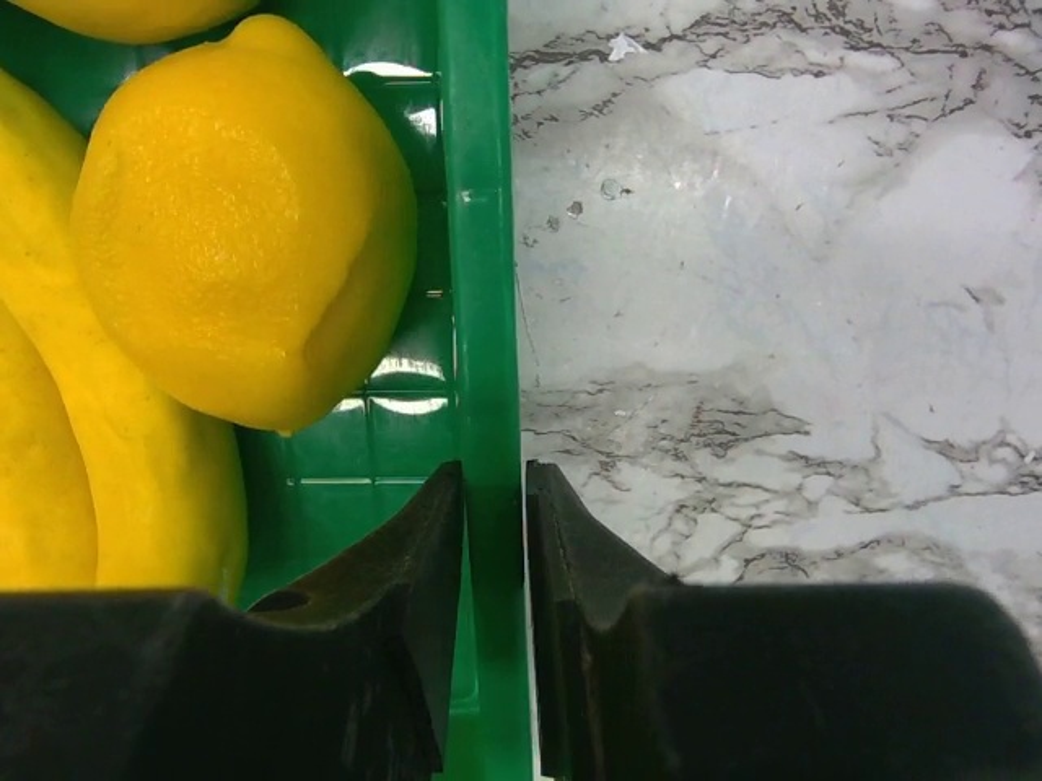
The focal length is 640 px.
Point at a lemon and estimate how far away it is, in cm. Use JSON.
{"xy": [245, 204], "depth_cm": 11.5}
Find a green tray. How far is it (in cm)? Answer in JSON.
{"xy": [425, 57], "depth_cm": 16.2}
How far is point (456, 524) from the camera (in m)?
0.107
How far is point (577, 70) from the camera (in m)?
0.177
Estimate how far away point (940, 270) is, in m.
0.196
